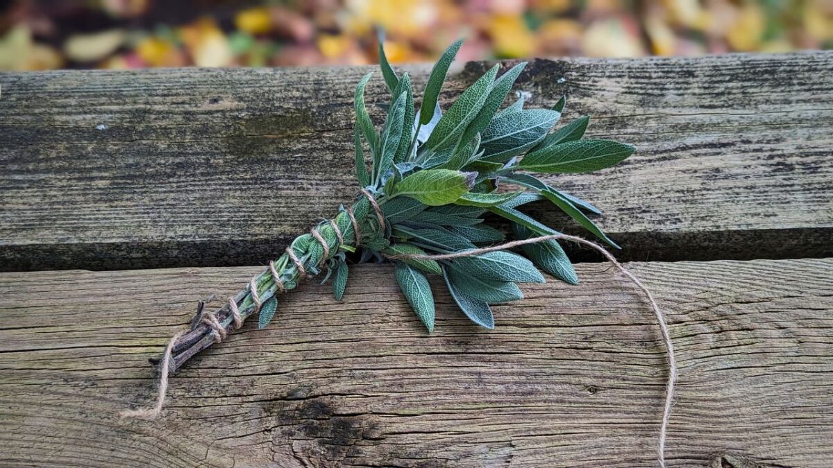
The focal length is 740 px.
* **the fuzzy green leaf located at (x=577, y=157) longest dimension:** 6.2 centimeters
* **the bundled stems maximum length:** 14.6 centimeters
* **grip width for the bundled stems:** 1.6 centimeters
